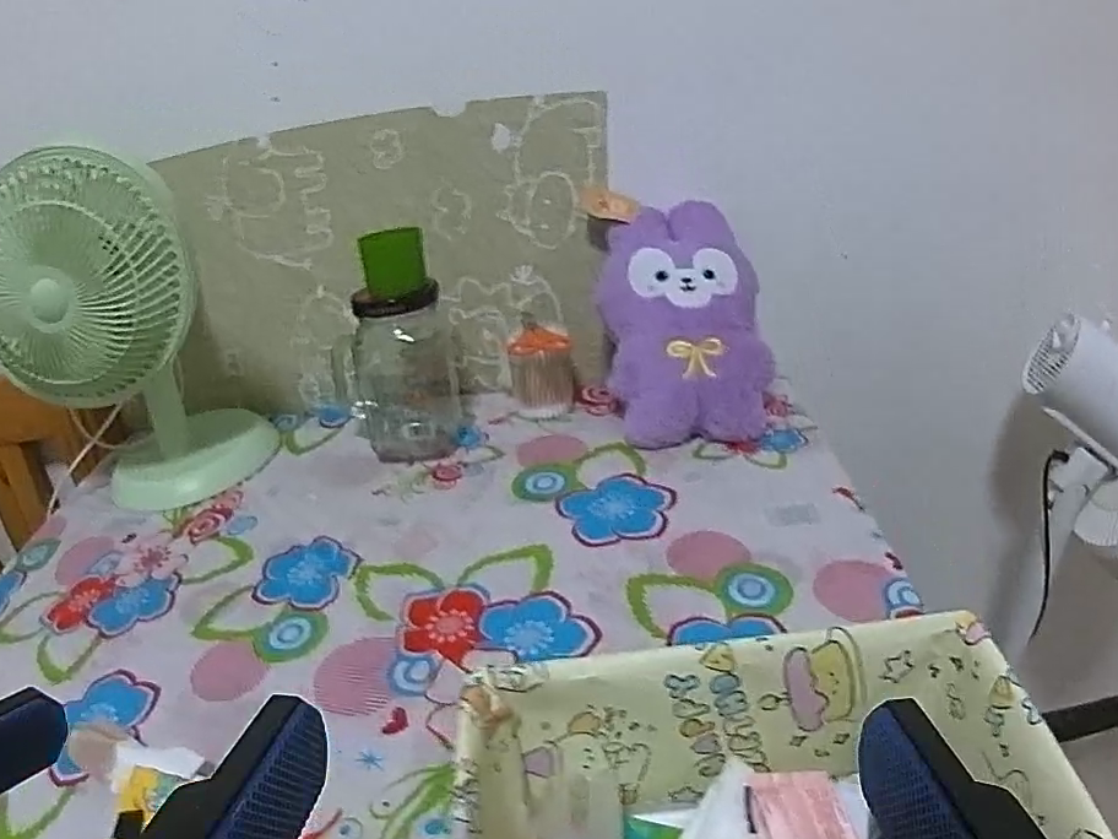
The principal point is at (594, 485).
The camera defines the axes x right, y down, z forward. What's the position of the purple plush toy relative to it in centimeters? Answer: (6.8, -17.2, 59.6)
